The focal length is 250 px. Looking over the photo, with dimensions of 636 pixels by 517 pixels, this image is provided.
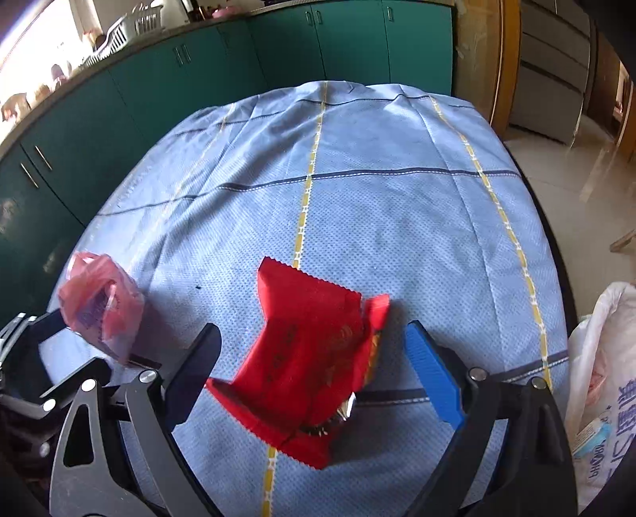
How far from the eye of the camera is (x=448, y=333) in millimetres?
113

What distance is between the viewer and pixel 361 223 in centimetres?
16.3

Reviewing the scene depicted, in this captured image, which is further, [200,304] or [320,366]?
[200,304]

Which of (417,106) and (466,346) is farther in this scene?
(417,106)

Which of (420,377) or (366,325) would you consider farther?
(366,325)

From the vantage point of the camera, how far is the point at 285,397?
0.309ft

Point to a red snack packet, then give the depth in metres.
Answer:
[306,358], 0.101 metres

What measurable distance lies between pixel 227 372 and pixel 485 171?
10.11 inches

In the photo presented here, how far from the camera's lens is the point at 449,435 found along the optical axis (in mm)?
83

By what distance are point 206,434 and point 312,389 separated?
72 mm

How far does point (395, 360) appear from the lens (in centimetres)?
11.2

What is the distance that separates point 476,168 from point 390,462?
0.767ft

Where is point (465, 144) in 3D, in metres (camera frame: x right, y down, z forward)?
(0.156, -0.117, 0.198)

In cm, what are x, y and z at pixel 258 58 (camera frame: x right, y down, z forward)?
(-37.9, -133.3, 120.5)

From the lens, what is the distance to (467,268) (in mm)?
131

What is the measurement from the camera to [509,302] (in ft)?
0.371

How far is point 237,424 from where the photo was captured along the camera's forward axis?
10.4 centimetres

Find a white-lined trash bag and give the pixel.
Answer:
(604,382)
